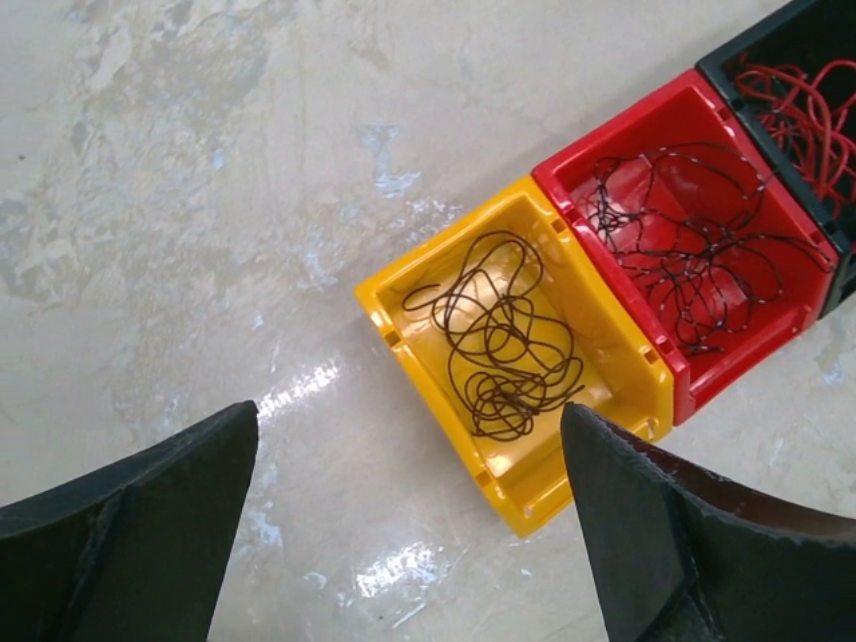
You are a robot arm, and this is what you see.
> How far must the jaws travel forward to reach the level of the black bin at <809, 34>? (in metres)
About 0.281m
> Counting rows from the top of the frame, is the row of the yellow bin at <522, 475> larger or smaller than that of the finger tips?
Larger
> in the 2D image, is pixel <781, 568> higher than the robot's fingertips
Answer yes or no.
No
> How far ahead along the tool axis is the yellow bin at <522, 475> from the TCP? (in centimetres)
About 7.1cm
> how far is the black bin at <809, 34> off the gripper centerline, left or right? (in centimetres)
25.2cm to the right
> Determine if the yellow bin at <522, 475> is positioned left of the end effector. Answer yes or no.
No
